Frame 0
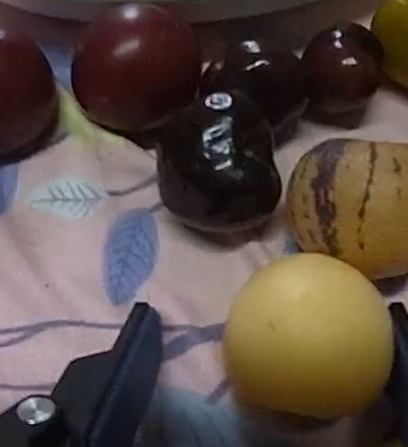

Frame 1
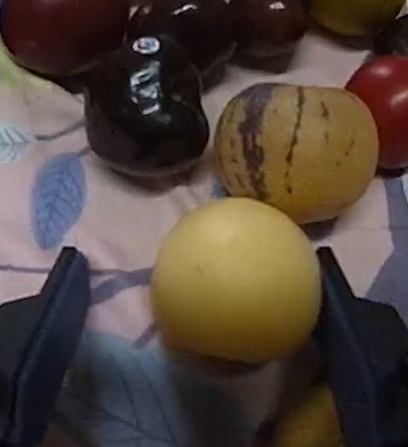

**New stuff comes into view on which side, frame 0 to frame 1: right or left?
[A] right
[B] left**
[A] right

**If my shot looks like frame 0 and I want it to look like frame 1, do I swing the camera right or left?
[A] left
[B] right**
[B] right

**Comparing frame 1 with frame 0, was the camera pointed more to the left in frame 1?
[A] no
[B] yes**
[A] no

